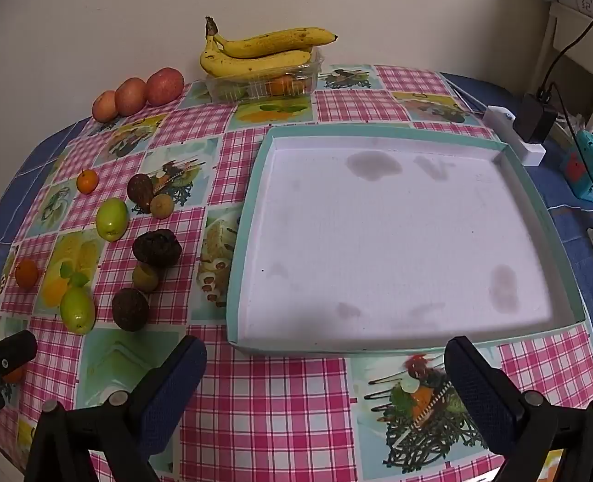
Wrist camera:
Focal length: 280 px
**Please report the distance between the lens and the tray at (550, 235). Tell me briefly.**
Depth: 18.9 centimetres.

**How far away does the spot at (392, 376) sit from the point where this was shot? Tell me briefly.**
Maybe 16.9 centimetres.

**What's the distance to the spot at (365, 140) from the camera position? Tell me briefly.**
Estimated at 29.6 centimetres.

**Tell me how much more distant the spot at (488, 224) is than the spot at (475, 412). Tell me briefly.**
About 16.7 centimetres further away.

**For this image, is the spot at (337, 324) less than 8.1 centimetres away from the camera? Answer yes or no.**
No.

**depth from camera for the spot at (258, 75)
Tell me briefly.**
I'd estimate 35.2 centimetres.

